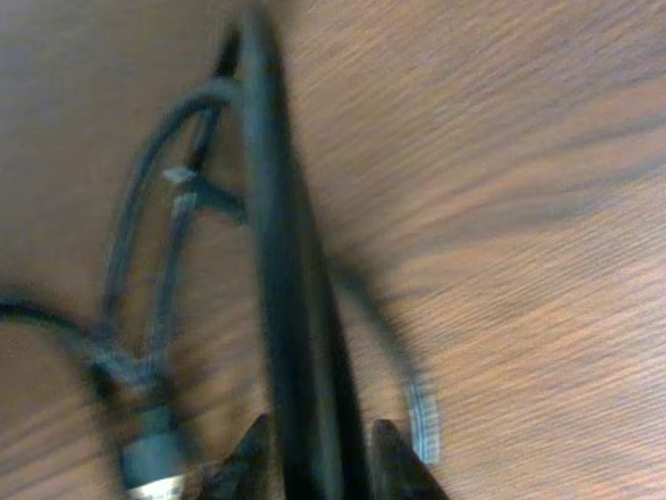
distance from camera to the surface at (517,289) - 13.1 cm.
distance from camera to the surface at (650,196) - 11.8 cm.
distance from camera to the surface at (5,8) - 19.3 cm.
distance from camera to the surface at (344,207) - 14.7 cm.
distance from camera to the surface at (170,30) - 16.5 cm.
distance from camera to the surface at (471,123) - 13.1 cm.
